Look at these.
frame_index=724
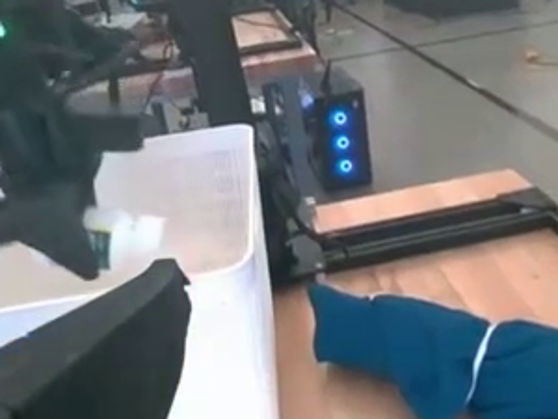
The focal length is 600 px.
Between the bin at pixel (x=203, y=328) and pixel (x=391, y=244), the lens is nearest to the bin at pixel (x=203, y=328).
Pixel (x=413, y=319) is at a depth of 0.537 m.
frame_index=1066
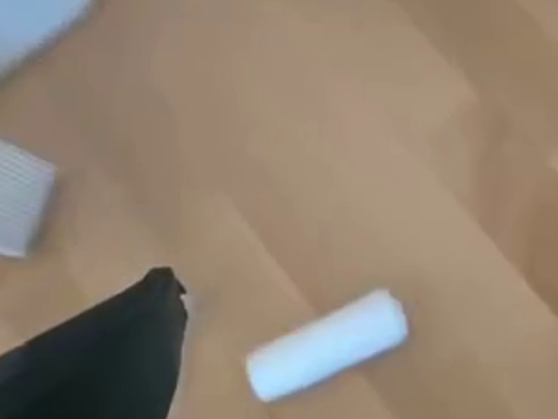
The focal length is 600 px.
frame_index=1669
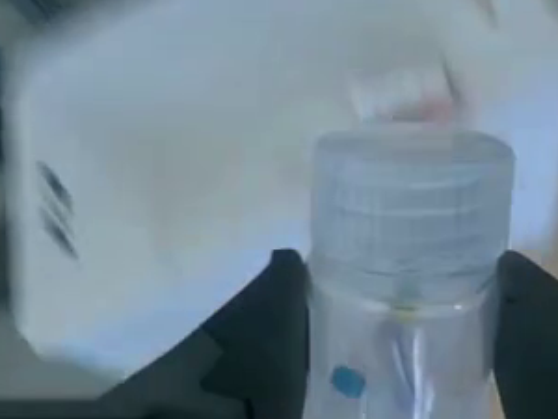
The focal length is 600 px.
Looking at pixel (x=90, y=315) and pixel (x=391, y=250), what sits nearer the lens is pixel (x=391, y=250).
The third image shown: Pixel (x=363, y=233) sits 0.092 m from the camera.
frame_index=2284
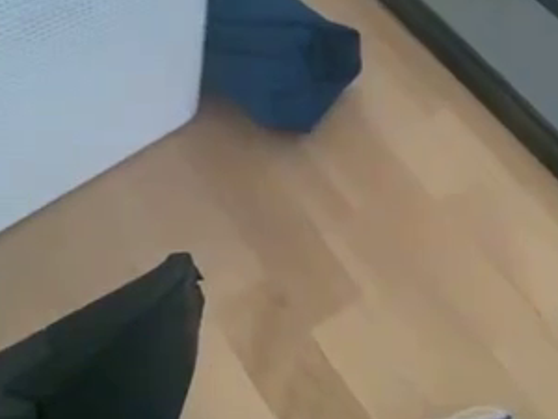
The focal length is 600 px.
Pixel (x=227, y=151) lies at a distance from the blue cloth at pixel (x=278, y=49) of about 0.089 m.
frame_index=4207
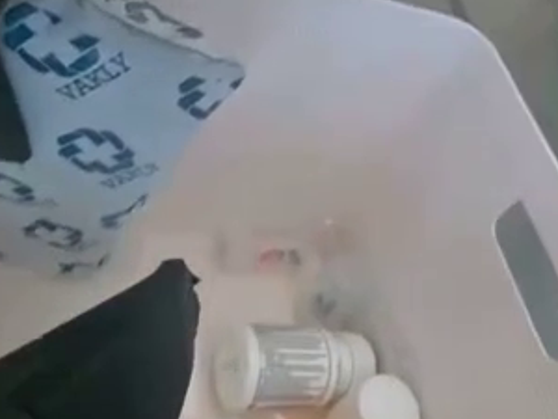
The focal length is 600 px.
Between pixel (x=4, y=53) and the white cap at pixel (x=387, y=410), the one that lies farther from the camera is the white cap at pixel (x=387, y=410).
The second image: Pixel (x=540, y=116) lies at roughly 0.299 m from the camera.
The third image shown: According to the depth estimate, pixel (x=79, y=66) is 0.548 m from the camera.
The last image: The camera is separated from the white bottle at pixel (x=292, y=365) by 0.359 m.
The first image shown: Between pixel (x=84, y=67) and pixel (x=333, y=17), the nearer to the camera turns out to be pixel (x=84, y=67).
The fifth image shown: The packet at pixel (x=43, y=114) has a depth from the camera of 0.199 m.
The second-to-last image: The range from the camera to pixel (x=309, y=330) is 0.396 m.
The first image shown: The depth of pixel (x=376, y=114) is 3.805 m.
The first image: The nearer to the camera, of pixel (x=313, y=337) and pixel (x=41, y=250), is pixel (x=41, y=250).
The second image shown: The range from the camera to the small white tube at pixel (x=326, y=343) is 0.285 m.
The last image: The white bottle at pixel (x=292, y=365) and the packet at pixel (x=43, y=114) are 0.219 m apart.
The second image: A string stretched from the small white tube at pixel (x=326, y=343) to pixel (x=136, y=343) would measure 0.209 m.
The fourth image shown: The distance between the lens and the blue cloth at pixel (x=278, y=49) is 0.466 m.
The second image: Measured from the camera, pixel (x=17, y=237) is 0.325 m away.
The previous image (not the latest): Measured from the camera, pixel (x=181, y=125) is 0.475 m away.
